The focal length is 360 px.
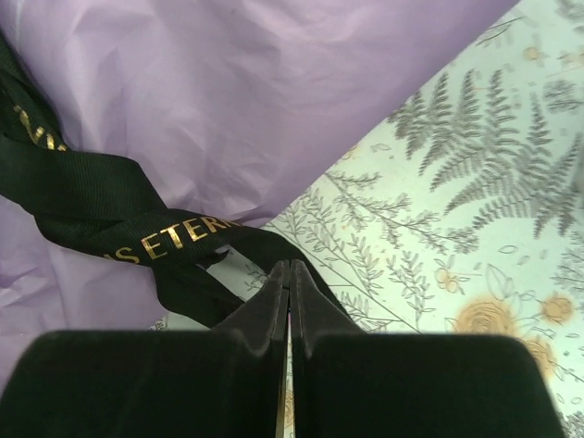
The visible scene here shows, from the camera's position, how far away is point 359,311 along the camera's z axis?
229mm

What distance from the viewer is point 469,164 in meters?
0.24

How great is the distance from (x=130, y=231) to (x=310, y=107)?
0.289 ft

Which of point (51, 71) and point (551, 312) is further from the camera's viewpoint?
point (551, 312)

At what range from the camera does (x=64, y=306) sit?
0.15 meters

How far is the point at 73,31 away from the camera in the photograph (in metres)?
0.13

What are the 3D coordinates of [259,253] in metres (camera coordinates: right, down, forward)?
(-0.018, 0.019, 0.200)

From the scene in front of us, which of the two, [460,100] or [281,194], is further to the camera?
[460,100]

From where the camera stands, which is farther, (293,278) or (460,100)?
(460,100)

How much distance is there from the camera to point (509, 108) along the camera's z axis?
240 millimetres

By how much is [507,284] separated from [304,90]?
191mm

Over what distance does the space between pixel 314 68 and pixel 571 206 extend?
0.21 meters

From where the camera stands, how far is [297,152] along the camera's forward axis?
164 mm

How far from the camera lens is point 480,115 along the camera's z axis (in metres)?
0.24

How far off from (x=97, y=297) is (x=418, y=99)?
0.21m

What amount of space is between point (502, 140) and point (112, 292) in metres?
0.25

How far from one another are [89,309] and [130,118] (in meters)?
0.08

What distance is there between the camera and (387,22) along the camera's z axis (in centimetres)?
14.7

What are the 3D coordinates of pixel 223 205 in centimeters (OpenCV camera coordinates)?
(-3.2, -0.6, 17.1)

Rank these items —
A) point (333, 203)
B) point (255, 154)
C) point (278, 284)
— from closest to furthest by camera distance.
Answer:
point (278, 284), point (255, 154), point (333, 203)

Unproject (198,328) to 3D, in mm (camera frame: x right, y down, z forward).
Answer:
(-56, 66, 218)

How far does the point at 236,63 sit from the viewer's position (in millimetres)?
144

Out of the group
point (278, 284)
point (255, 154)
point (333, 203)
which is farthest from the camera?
point (333, 203)
